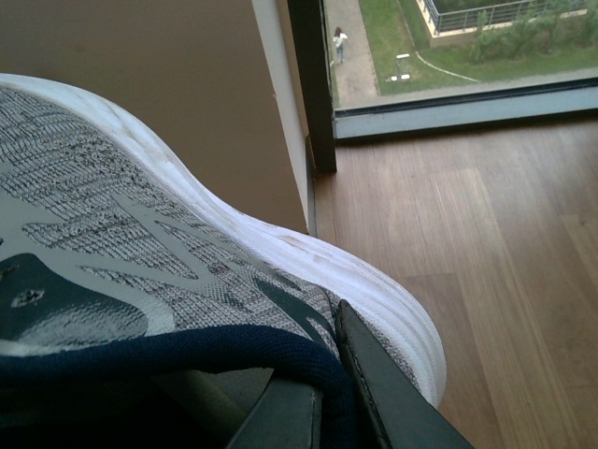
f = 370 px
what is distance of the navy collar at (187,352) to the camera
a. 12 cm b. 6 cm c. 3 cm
b

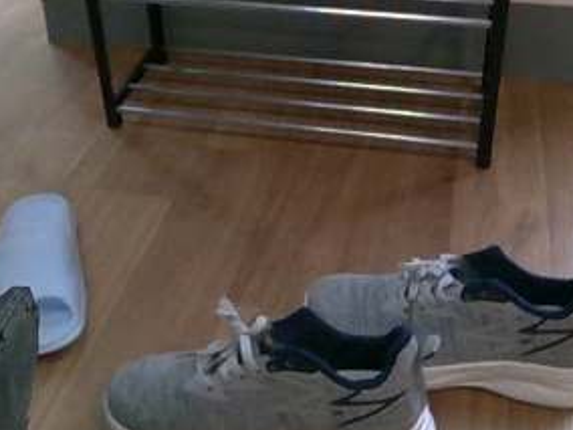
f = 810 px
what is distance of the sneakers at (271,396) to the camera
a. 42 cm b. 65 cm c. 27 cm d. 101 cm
b

